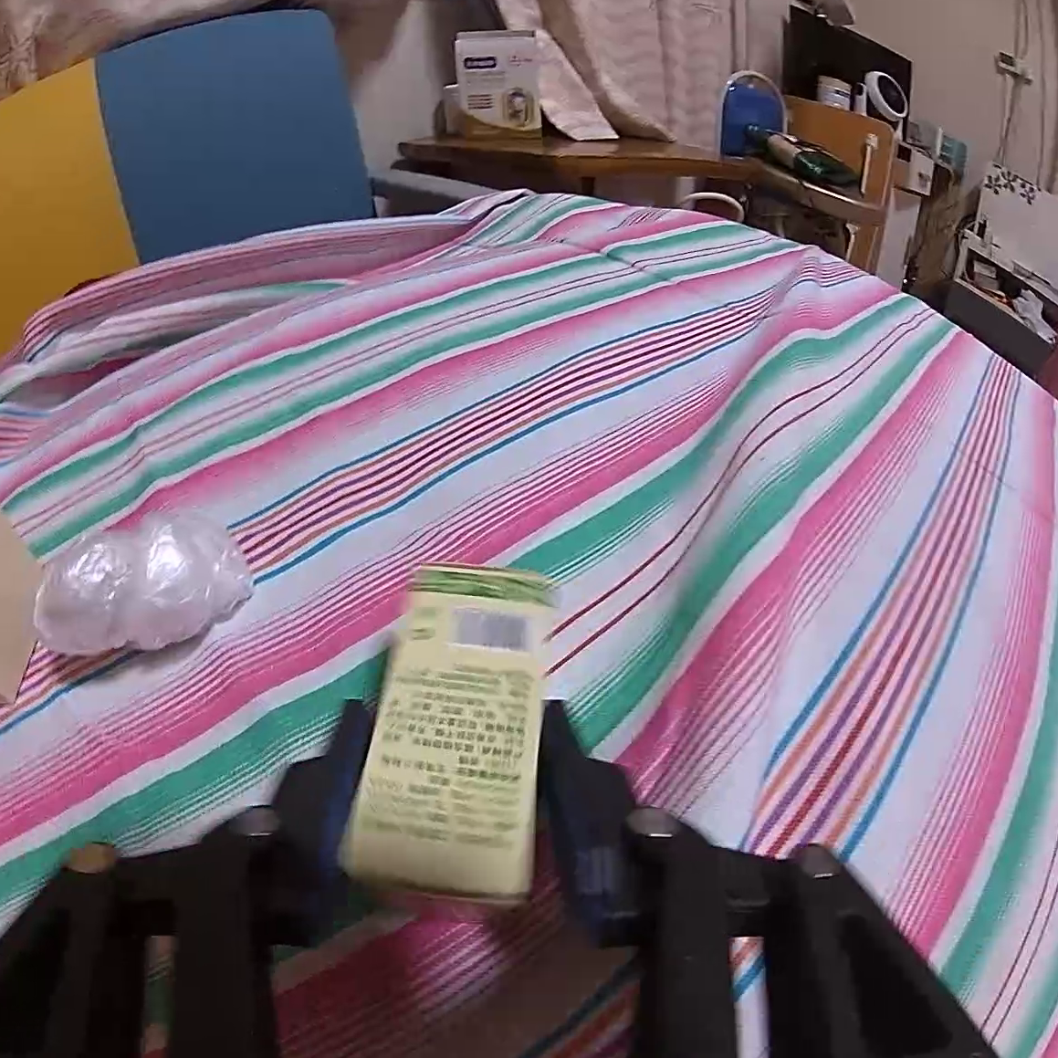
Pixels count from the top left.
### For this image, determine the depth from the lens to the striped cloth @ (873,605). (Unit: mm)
137 mm

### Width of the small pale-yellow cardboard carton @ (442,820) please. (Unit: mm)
31 mm

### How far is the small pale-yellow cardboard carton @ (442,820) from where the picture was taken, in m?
0.090 m

